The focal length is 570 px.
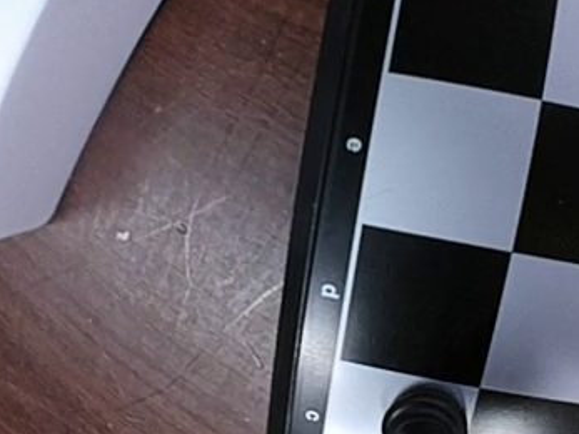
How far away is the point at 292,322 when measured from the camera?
0.126 meters

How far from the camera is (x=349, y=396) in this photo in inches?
4.89

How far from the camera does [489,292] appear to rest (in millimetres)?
111

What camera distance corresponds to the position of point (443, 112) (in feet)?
0.355

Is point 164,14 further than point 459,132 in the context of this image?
Yes

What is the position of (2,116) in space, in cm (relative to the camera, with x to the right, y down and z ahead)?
(-6.4, -2.1, 11.3)

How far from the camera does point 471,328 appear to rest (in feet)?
0.372

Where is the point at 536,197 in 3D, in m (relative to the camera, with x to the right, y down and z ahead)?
(0.049, -0.004, 0.105)

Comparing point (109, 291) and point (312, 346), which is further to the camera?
point (109, 291)

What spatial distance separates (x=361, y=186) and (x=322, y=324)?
1.25 inches

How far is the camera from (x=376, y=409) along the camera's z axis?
12.3cm

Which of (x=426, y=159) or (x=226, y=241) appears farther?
(x=226, y=241)

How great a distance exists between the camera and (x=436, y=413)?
0.373 ft

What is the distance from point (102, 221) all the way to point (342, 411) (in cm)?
8.3

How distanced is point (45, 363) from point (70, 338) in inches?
0.66

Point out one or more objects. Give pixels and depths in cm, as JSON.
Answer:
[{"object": "standing pawn", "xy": [422, 421], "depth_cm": 11.3}, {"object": "bench", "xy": [135, 297], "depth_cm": 15.6}]

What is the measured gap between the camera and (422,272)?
11.5 centimetres
